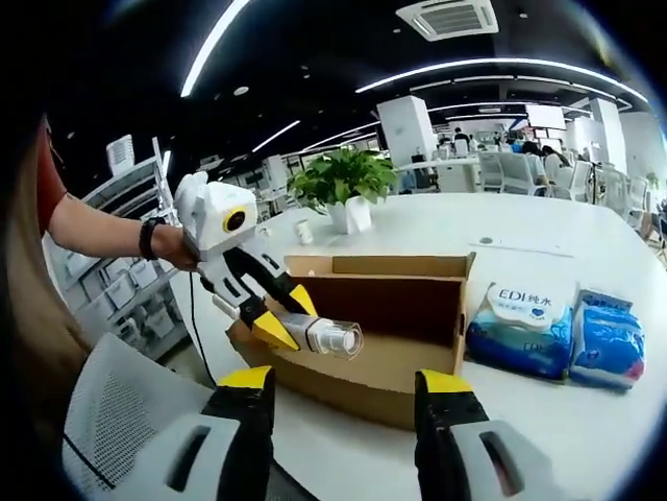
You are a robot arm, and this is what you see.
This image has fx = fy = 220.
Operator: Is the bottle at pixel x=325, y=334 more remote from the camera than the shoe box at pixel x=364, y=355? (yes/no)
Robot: no
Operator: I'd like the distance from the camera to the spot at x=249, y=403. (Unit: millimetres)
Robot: around 71 millimetres
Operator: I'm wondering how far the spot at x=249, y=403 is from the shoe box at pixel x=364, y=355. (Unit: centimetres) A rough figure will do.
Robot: around 24 centimetres
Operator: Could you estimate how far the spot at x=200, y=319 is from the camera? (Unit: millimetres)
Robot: around 507 millimetres
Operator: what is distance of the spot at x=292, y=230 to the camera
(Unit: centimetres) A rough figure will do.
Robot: around 110 centimetres
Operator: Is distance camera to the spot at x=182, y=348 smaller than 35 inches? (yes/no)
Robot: no
